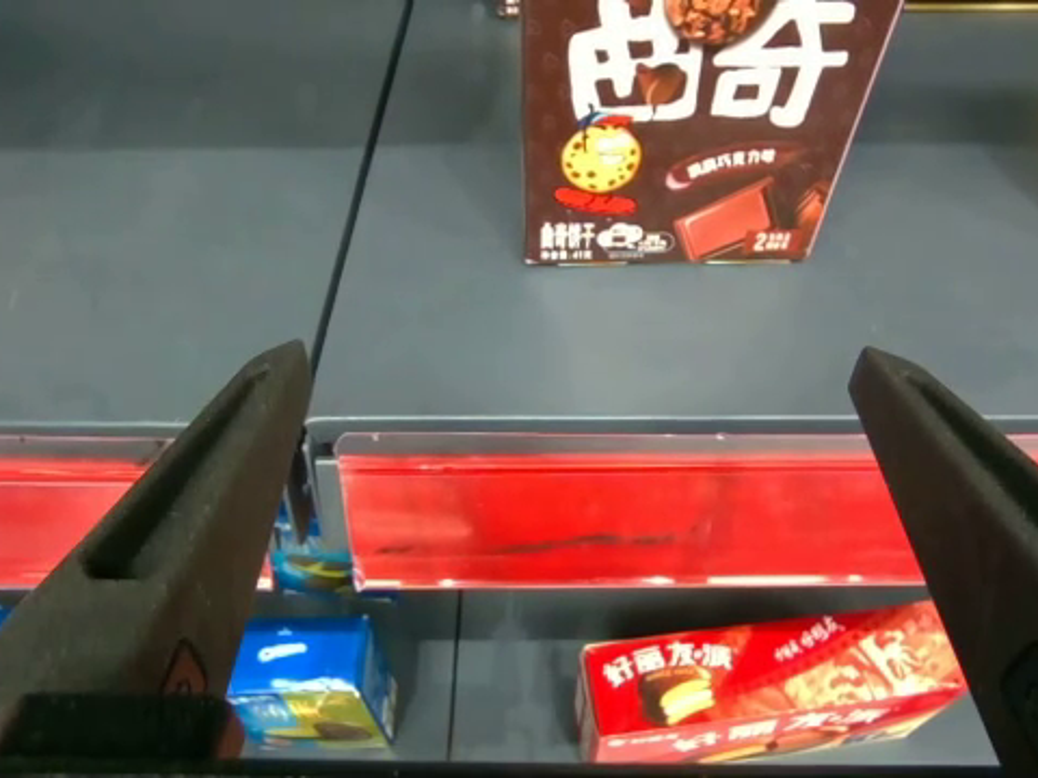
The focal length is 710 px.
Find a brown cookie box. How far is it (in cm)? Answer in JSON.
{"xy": [712, 130], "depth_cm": 18.5}
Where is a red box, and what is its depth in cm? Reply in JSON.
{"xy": [777, 681], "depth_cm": 44.0}
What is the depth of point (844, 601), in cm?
48.5
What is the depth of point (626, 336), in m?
0.201
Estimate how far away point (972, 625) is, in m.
0.089
